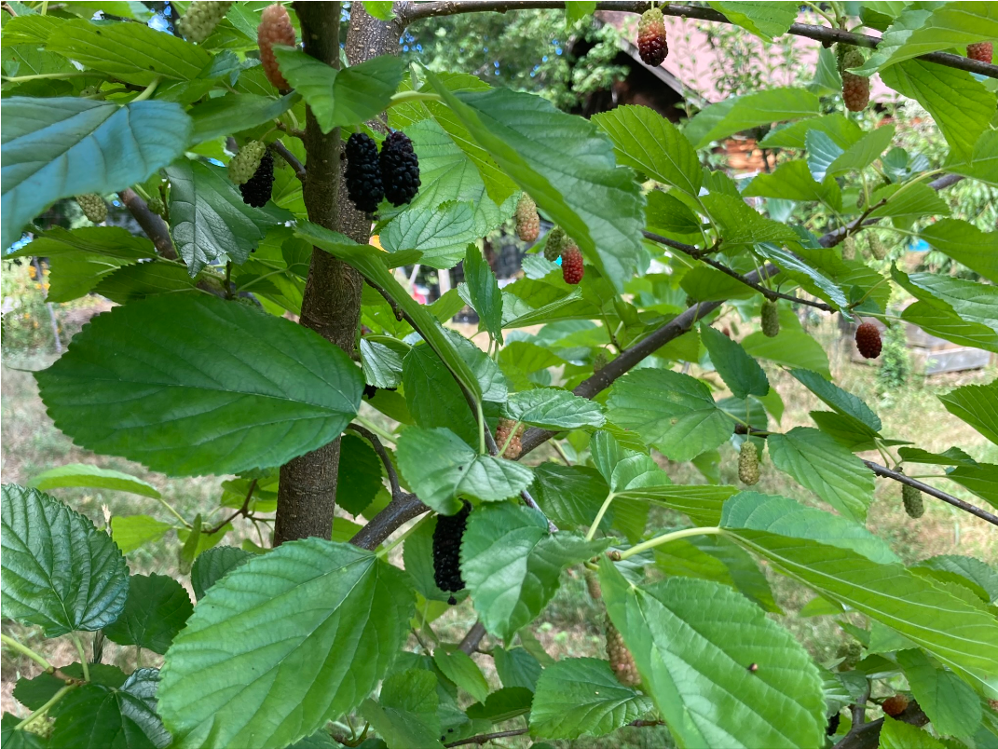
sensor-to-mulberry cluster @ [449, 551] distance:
314 mm
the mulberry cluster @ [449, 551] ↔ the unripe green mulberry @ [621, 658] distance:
73 mm
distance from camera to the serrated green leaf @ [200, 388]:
299 mm
